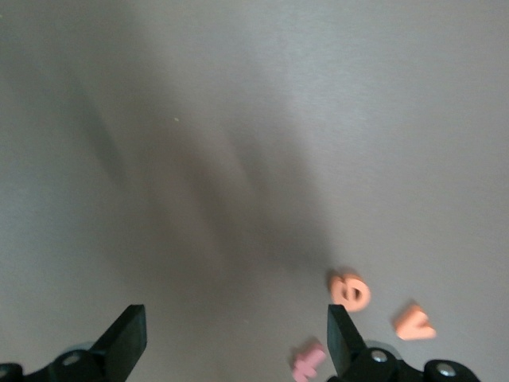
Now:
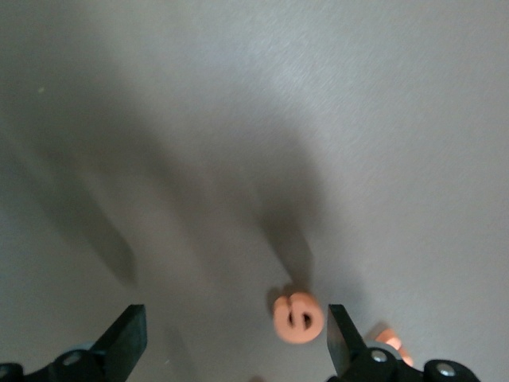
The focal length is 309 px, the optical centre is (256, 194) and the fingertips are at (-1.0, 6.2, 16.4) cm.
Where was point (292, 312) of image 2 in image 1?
[345, 287]
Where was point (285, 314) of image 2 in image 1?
[339, 288]
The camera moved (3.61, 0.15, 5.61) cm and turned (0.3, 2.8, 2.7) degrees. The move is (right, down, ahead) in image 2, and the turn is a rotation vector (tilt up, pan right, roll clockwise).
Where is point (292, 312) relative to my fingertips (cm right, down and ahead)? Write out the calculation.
Same point in image 1: (345, 287)
Lens distortion: small
Without the rotation = (345, 287) rotated by (-0.3, -2.8, -2.7) degrees = (333, 284)
Shift in x = 333 - 292 = 41 px
Pixels from centre = 333 - 256 = 77 px
Depth = (focal length × move right - pixels from centre × move ahead) / shift = (309 × 3.61 - 77 × 5.61) / 41 = (1115.49 - 431.97) / 41 = 683.52 / 41 = 16.7 cm
Right of the camera = (x - centre x) × depth / focal length = (292 - 256) × 16.7 / 309 = 1.9 cm
Down from the camera = (y - centre y) × depth / focal length = (312 - 194) × 16.7 / 309 = 6.4 cm
Offset = (right, down, depth) - fingertips = (1.9, 6.4, 16.7) - (-1.0, 6.2, 16.4) = (2.9, 0.2, 0.3) cm
Between the fingers? maybe
